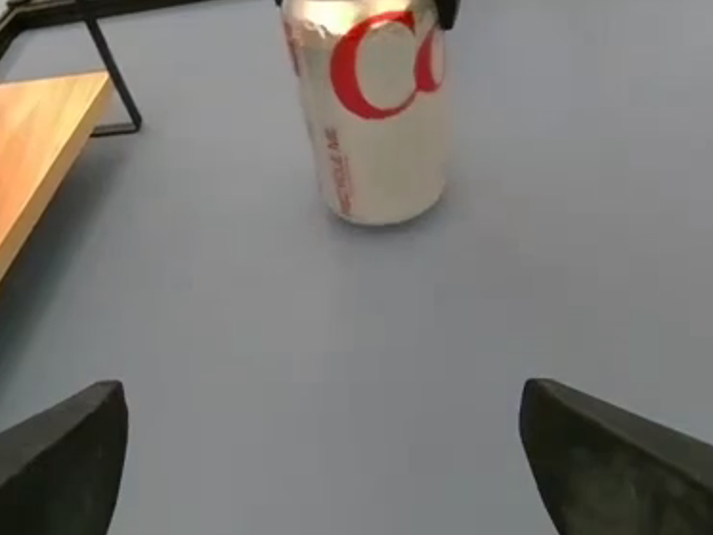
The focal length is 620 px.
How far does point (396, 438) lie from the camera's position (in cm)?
25.7

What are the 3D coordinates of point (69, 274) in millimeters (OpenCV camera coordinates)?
(-173, 4, 354)

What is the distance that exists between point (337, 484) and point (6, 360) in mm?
198

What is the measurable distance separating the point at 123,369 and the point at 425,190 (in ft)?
0.58

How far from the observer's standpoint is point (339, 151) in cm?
29.4

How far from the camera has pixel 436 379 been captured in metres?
0.28

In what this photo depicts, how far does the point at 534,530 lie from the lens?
227 millimetres

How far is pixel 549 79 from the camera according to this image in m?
0.43

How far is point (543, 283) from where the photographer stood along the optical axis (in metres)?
0.31

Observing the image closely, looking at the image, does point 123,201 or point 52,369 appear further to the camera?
point 123,201

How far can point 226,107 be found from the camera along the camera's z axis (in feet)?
1.51

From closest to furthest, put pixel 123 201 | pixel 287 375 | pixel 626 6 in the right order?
pixel 287 375, pixel 123 201, pixel 626 6

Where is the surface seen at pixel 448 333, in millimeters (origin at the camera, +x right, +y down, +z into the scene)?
(41, 31, 293)

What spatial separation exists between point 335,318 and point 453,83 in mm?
214

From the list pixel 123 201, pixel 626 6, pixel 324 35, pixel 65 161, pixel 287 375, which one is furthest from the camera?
pixel 626 6

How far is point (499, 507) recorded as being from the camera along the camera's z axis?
0.766ft

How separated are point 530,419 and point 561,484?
14mm

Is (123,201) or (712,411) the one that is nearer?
(712,411)

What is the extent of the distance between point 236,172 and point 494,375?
0.22 metres

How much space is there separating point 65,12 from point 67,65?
0.11 metres

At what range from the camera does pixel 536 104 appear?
0.41 meters

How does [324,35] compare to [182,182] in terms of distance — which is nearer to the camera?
[324,35]

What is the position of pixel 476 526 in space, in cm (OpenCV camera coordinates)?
(4.4, 9.5, 22.9)
